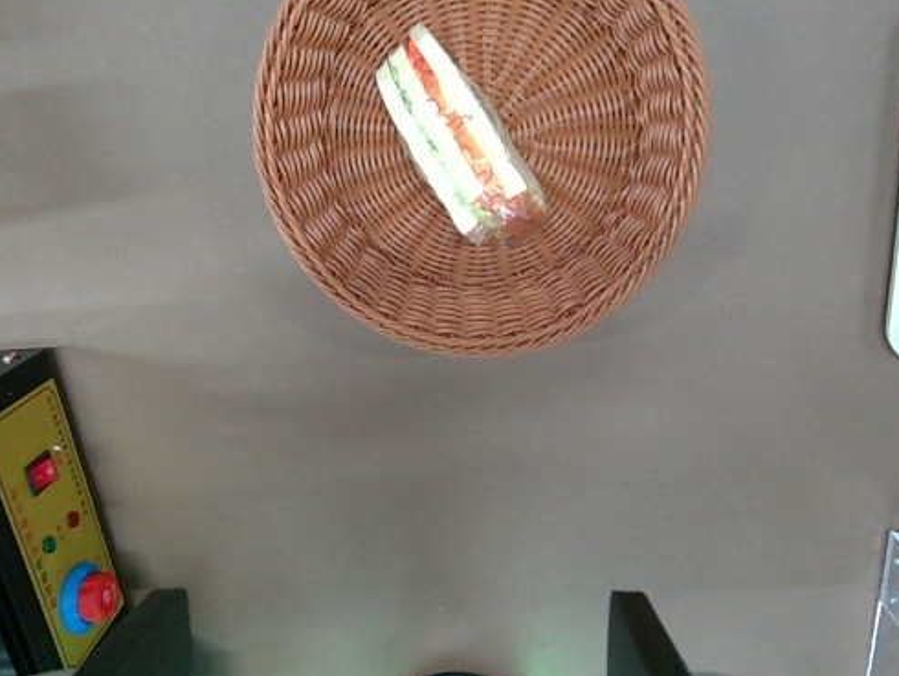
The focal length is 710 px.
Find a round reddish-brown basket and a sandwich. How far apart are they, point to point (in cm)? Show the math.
Round reddish-brown basket: at (325, 234), depth ≈ 50.8 cm
Sandwich: at (457, 129), depth ≈ 41.9 cm
Gap across the image ≈ 10.4 cm
Depth gap = 50.8 - 41.9 = 8.9 cm
Distance = sqrt(gap across the image^2 + depth gap^2) = sqrt(10.4^2 + 8.9^2) = 13.7 cm
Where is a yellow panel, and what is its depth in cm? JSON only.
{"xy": [41, 529], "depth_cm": 56.1}
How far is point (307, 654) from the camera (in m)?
0.703
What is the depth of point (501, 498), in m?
0.623
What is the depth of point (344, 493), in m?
0.630
